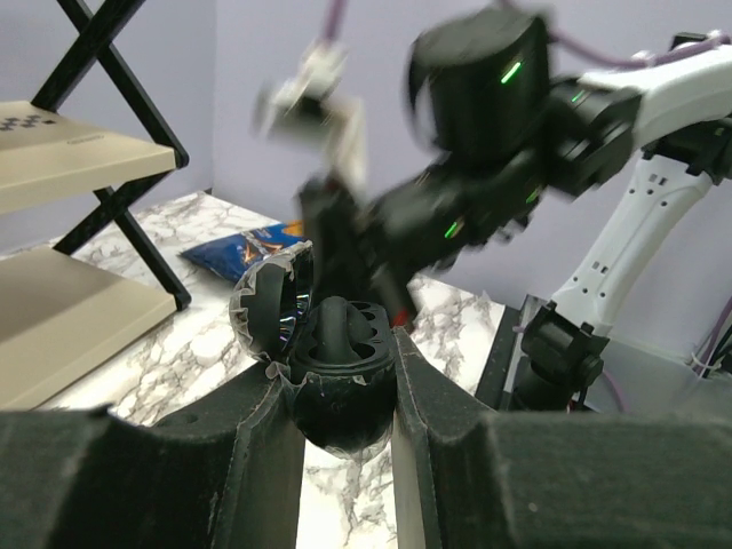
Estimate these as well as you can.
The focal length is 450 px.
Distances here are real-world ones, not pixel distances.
The spot at (543, 396) and the spot at (555, 175) sit about 35.2 cm from each other.
The picture puts the spot at (175, 443) at a depth of 3.3 cm.
Looking at the spot at (371, 379) and the spot at (503, 246), the camera sits closer to the spot at (371, 379).
The estimated depth of the spot at (550, 136) from the camera is 27.7 cm.
The spot at (555, 175) lies at roughly 28.1 cm from the camera.
The depth at the spot at (543, 396) is 54.7 cm.
The spot at (371, 379) lies at a distance from the spot at (175, 443) of about 7.2 cm.
The z-distance from the camera to the spot at (14, 321) is 51.4 cm.
